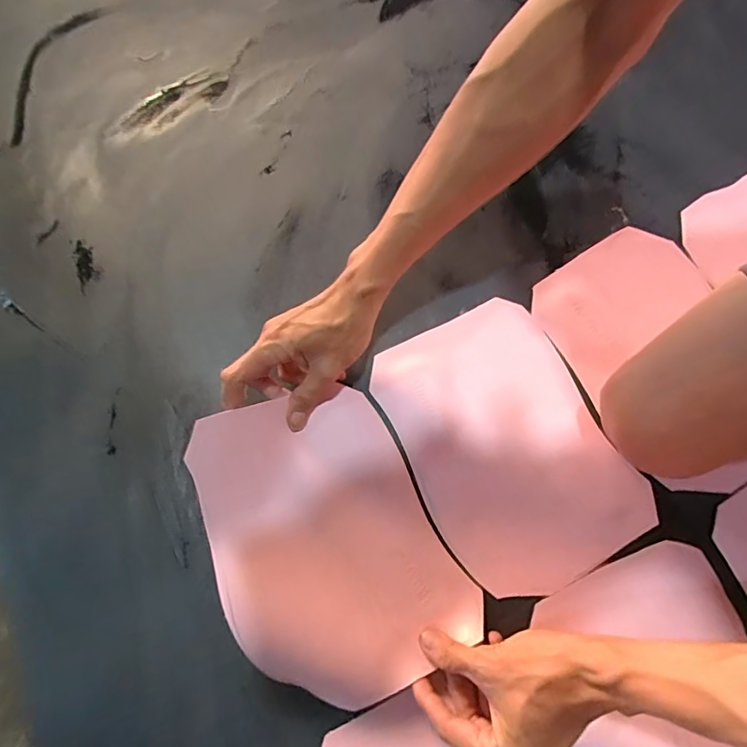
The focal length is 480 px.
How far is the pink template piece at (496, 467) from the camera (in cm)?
46.0
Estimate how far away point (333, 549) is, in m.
0.393
